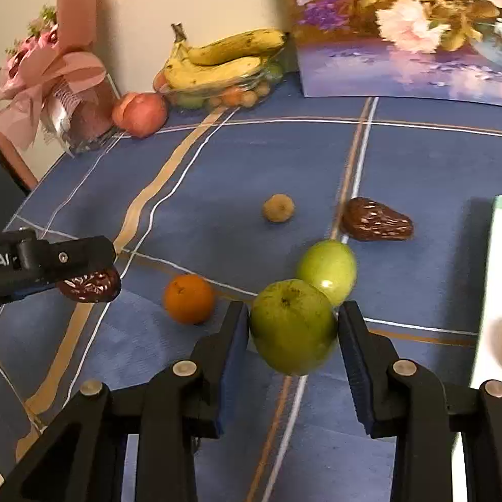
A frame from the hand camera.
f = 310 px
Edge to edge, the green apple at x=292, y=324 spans 3.1 centimetres.
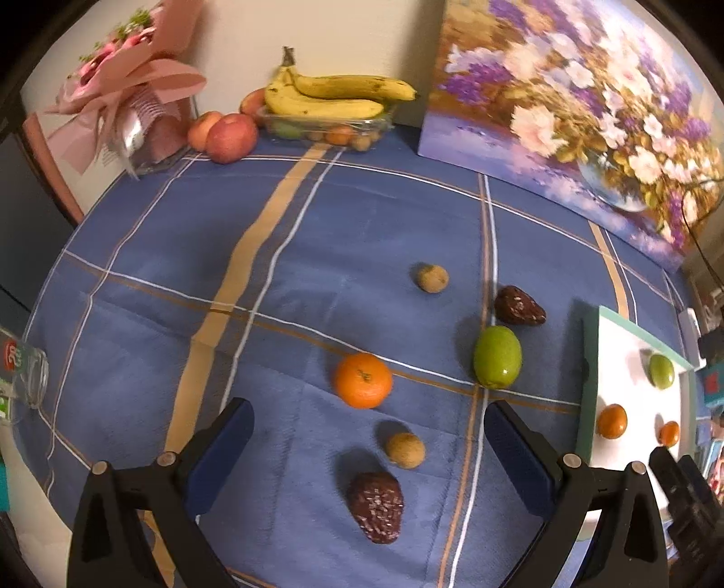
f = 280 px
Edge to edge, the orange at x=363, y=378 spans 3.7 centimetres.
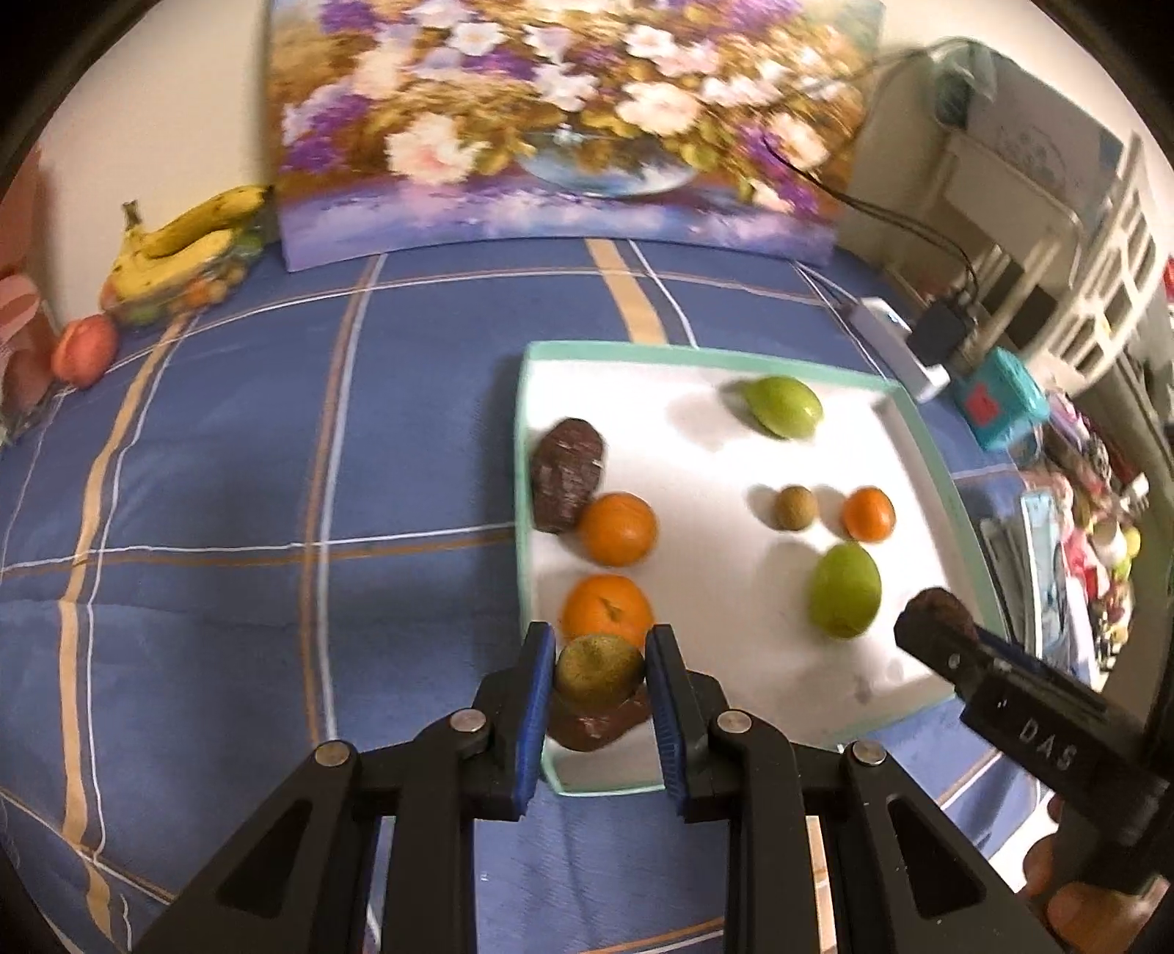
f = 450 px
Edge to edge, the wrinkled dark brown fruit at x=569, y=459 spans 3.3 centimetres.
